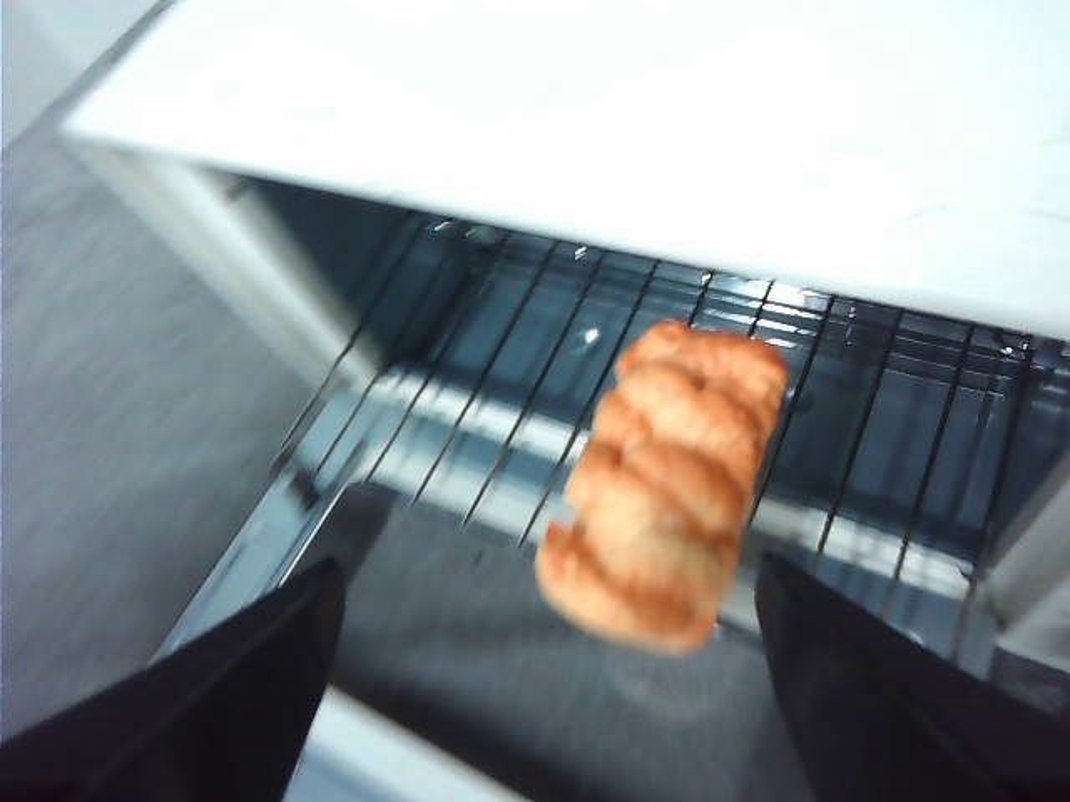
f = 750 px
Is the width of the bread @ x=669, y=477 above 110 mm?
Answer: Nope.
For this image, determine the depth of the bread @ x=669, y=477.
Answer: 8.4 in.
